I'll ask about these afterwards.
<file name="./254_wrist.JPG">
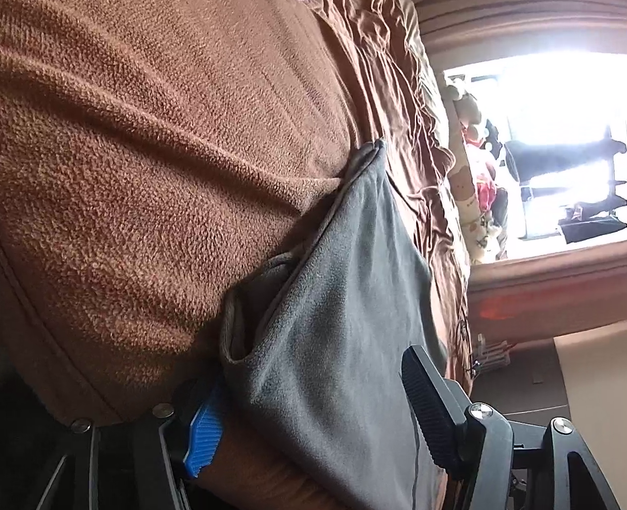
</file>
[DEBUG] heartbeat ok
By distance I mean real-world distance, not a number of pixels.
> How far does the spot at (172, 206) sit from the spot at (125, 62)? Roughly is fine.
They're about 55 mm apart.
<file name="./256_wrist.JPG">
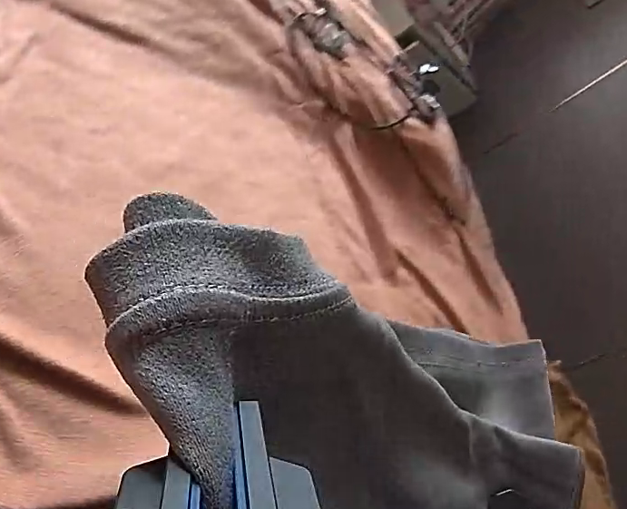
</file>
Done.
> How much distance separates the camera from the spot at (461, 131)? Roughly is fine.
The camera is 1772 mm from the spot at (461, 131).
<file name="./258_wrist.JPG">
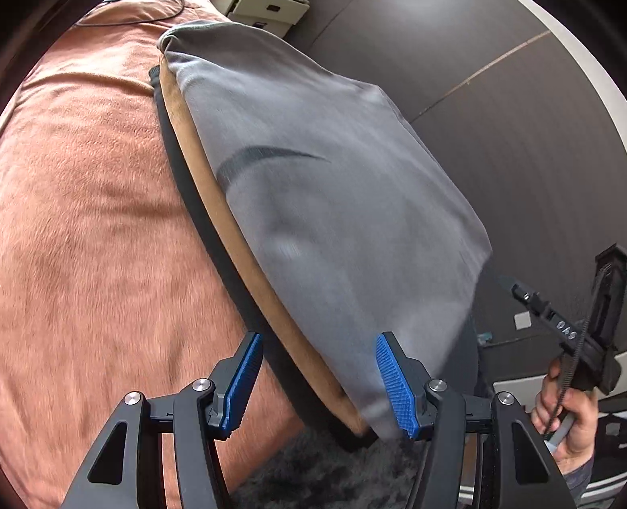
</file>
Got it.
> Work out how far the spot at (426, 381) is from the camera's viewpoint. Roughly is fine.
Maybe 73 mm.
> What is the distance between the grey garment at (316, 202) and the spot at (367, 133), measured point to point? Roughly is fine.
Just about 102 mm.
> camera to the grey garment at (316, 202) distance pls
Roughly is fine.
Approximately 129 mm.
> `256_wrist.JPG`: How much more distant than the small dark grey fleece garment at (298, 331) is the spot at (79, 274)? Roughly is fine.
It's 122 mm farther away.
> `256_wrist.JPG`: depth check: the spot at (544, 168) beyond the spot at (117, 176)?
Yep
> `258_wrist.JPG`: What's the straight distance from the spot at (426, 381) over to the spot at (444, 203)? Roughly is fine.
That's roughly 176 mm.
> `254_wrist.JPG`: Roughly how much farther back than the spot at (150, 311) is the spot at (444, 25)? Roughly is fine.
Estimated 1112 mm.
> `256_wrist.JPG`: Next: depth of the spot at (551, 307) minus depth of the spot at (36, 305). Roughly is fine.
I'd say 1288 mm.
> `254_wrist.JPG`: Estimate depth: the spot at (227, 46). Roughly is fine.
Maybe 134 mm.
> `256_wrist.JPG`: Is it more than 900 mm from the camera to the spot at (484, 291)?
Nope
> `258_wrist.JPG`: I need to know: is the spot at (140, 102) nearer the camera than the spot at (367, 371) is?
Nope
